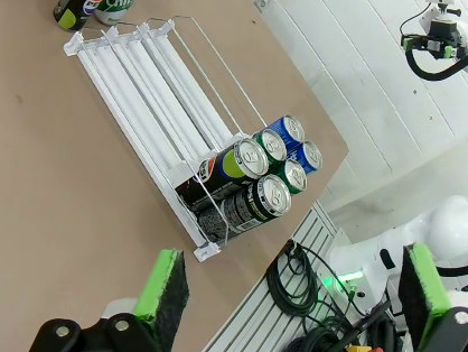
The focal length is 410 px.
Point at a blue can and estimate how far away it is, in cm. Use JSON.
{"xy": [307, 153], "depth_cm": 63.7}
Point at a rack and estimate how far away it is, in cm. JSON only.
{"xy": [175, 119], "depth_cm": 65.9}
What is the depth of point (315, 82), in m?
2.15
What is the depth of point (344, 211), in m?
2.21
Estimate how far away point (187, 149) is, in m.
0.64
